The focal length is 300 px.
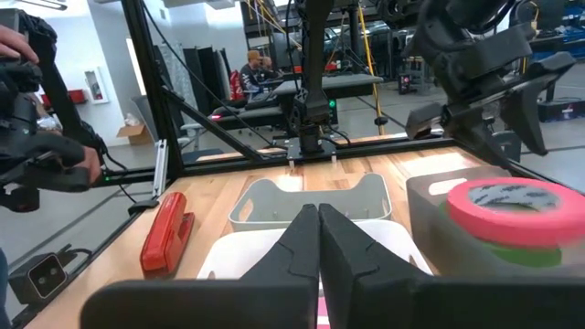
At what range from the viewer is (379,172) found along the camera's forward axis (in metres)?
0.647

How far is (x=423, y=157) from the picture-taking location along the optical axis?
0.696 metres

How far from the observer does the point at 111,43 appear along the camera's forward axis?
449.7cm

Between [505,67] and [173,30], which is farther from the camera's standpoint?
[173,30]

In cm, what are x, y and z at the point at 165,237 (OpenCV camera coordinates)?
(-17.3, 9.8, 40.8)

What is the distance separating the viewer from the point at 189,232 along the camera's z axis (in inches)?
19.42

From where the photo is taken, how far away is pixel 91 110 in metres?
4.595

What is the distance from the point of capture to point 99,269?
1.435 ft

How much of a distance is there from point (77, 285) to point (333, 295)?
1.533 feet

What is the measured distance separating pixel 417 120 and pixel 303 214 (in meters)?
0.289

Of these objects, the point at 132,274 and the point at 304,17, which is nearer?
the point at 132,274

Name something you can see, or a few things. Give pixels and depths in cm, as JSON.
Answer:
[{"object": "green roll", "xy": [512, 253], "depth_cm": 28.2}]

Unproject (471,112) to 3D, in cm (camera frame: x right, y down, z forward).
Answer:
(20.4, -6.1, 33.2)

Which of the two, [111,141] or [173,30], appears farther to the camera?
[111,141]

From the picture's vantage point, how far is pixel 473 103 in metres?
0.336

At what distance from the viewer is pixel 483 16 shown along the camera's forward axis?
0.334m

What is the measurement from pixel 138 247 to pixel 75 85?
516.6 centimetres

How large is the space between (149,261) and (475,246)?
377 mm
